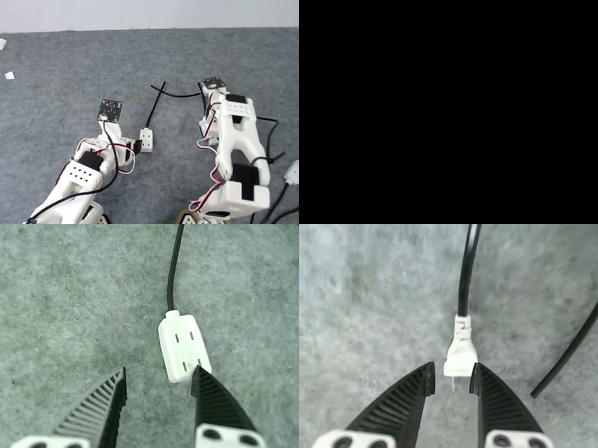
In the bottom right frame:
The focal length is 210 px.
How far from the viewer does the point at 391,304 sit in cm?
12.9

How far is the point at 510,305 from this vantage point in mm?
129

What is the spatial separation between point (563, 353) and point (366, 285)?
13.3cm

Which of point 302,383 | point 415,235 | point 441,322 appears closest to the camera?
point 415,235

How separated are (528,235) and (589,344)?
3.22 inches

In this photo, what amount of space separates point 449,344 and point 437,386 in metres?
0.036

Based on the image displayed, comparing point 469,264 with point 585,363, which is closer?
point 469,264

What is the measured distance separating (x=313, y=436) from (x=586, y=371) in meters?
0.224

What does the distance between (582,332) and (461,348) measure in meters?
0.076

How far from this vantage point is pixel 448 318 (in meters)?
0.133

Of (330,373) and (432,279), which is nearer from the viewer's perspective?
(432,279)

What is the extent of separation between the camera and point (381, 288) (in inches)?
4.93

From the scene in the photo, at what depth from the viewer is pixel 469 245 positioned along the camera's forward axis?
109 mm

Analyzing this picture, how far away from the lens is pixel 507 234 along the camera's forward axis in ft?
0.366

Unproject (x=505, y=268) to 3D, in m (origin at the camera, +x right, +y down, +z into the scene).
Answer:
(0.030, -0.038, 0.119)

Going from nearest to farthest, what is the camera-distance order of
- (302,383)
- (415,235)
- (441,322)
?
(415,235)
(441,322)
(302,383)

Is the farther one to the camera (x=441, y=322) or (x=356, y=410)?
(x=356, y=410)

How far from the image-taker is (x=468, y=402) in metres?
0.161

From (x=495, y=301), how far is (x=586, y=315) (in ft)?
0.188

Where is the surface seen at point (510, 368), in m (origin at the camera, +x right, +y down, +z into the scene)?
(0.040, 0.022, 0.148)

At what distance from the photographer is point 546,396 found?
159 millimetres

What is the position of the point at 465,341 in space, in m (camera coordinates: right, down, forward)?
(0.008, 0.003, 0.133)

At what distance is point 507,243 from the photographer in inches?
4.47
